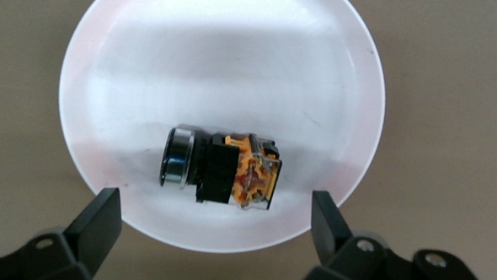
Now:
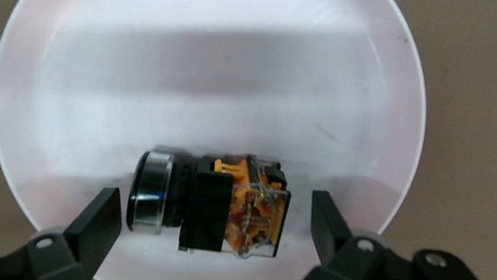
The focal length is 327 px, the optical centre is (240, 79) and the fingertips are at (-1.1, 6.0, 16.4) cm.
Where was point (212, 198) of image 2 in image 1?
[224, 163]
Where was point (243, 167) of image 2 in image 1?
[247, 142]
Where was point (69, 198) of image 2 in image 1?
[109, 162]
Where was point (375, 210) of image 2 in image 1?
[344, 179]
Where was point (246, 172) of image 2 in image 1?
[249, 146]
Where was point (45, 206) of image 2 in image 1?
[92, 167]
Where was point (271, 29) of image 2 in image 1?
[272, 37]
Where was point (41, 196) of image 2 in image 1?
[90, 159]
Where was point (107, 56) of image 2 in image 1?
[145, 53]
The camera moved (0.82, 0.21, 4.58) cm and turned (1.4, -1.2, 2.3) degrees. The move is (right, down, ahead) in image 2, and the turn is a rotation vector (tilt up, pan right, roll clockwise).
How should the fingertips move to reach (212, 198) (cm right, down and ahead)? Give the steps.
In image 1: (224, 163)
Lens distortion: small
With the camera's turn undone = (224, 163) rotated by (-1.4, 1.2, -2.3) degrees = (234, 172)
Disparity in y = 172 − 198 = -26 px
Pixels from centre = 172 − 79 = 93 px
Depth = (focal length × move down − pixels from centre × move ahead) / disparity = (327 × 0.21 − 93 × 4.58) / (-26) = (68.67 − 425.94) / (-26) = -357.27 / (-26) = 13.7 cm
Right of the camera = (x − centre x) × depth / focal length = (212 − 240) × 13.7 / 327 = -1.2 cm
Down from the camera = (y − centre y) × depth / focal length = (198 − 79) × 13.7 / 327 = 5.0 cm
From the fingertips = (right, down, depth) − fingertips = (-1.2, 5.0, 13.7) − (-1.1, 6.0, 16.4) = (-0.1, -1.0, -2.7) cm
Would the fingertips close on that exact spot? maybe
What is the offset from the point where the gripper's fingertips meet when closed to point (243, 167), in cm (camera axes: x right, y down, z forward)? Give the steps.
In image 1: (247, 142)
Lens distortion: small
With the camera's turn undone = (247, 142) rotated by (-1.4, 1.2, -2.3) degrees = (257, 150)
Disparity in y = 150 − 167 = -17 px
Pixels from centre = 150 − 79 = 71 px
Depth = (focal length × move down − pixels from centre × move ahead) / disparity = (327 × 0.21 − 71 × 4.58) / (-17) = (68.67 − 325.18) / (-17) = -256.51 / (-17) = 15.1 cm
Right of the camera = (x − centre x) × depth / focal length = (243 − 240) × 15.1 / 327 = 0.1 cm
Down from the camera = (y − centre y) × depth / focal length = (167 − 79) × 15.1 / 327 = 4.1 cm
From the fingertips = (right, down, depth) − fingertips = (0.1, 4.1, 15.1) − (-1.1, 6.0, 16.4) = (1.2, -1.9, -1.3) cm
Would the fingertips close on that exact spot? no
